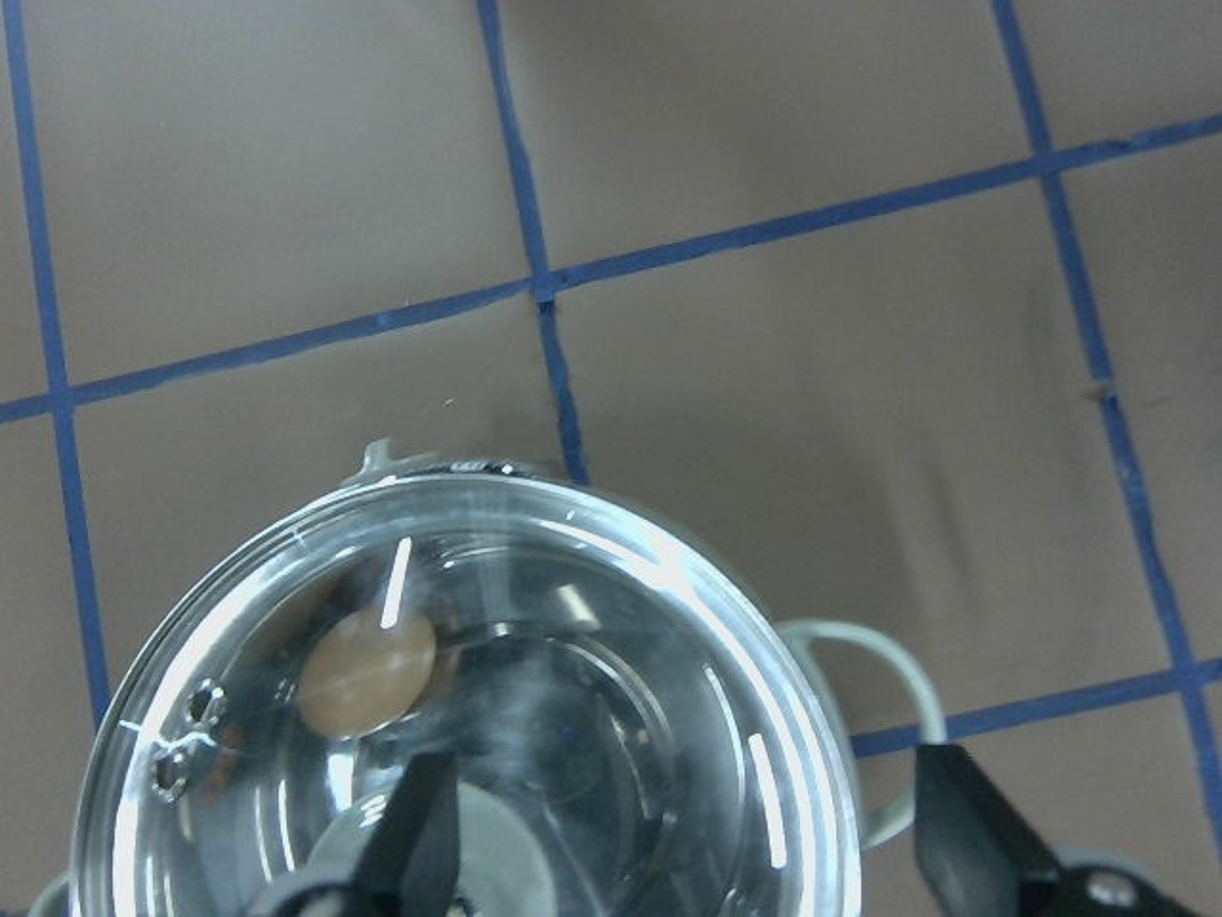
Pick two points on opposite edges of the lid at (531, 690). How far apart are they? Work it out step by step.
True size ≈ 21.8 cm
Edge pixels: (119, 690), (808, 690)
Size in the image = 808 − 119 = 689 px
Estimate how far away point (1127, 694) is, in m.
0.386
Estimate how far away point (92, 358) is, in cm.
43.8
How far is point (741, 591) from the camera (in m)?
0.273
